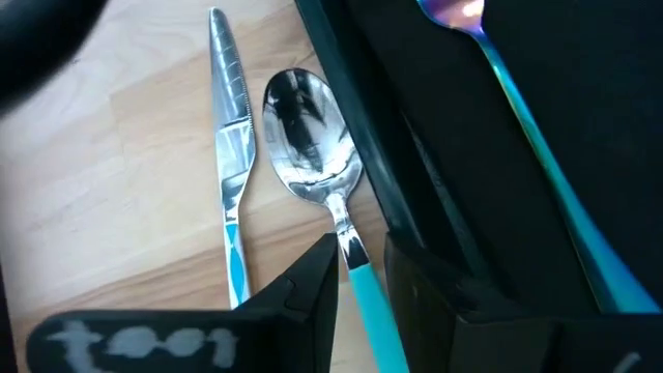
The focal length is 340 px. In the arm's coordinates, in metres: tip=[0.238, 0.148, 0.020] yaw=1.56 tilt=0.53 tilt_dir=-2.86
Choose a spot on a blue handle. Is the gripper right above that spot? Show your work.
Blue handle: at (374, 306)
Where the gripper would land: (370, 246)
Error right in the picture: about 0.001 m
Error up in the picture: about -0.023 m
Picture right, in the arm's axes = (cos(yaw), sin(yaw)) = (cos(1.56), sin(1.56)) = (0.011, 1.000)
Picture up, in the arm's axes = (-sin(yaw), cos(yaw)) = (-1.000, 0.011)
Move = error right * picture right + error up * picture up = 0.001 * (0.011, 1.000) + (-0.023) * (-1.000, 0.011) = (0.023, 0.001) m
Target = tip + move = (0.238, 0.148) + (0.023, 0.001) = (0.261, 0.149) m
Distance to move = sqrt(0.023^2 + 0.001^2) = 0.023 m
Lined up (within 0.02 m)? 0.023 >= 0.02, so no
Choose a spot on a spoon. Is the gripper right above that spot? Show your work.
Spoon: at (316, 162)
Where the gripper would land: (370, 246)
Error right in the picture: about -0.021 m
Error up in the picture: about 0.035 m
Picture right, in the arm's axes = (cos(yaw), sin(yaw)) = (cos(1.56), sin(1.56)) = (0.011, 1.000)
Picture up, in the arm's axes = (-sin(yaw), cos(yaw)) = (-1.000, 0.011)
Move = error right * picture right + error up * picture up = -0.021 * (0.011, 1.000) + 0.035 * (-1.000, 0.011) = (-0.035, -0.021) m
Target = tip + move = (0.238, 0.148) + (-0.035, -0.021) = (0.203, 0.127) m
Distance to move = sqrt((-0.035)^2 + (-0.021)^2) = 0.041 m
Lined up (within 0.02 m)? 0.041 >= 0.02, so no
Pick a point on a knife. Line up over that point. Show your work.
Knife: at (233, 118)
Where the gripper would land: (370, 246)
Error right in the picture: about -0.063 m
Error up in the picture: about 0.059 m
Picture right, in the arm's axes = (cos(yaw), sin(yaw)) = (cos(1.56), sin(1.56)) = (0.011, 1.000)
Picture up, in the arm's axes = (-sin(yaw), cos(yaw)) = (-1.000, 0.011)
Move = error right * picture right + error up * picture up = -0.063 * (0.011, 1.000) + 0.059 * (-1.000, 0.011) = (-0.060, -0.062) m
Target = tip + move = (0.238, 0.148) + (-0.060, -0.062) = (0.178, 0.086) m
Distance to move = sqrt((-0.060)^2 + (-0.062)^2) = 0.086 m
Lined up already (within 0.02 m)? 0.086 >= 0.02, so no
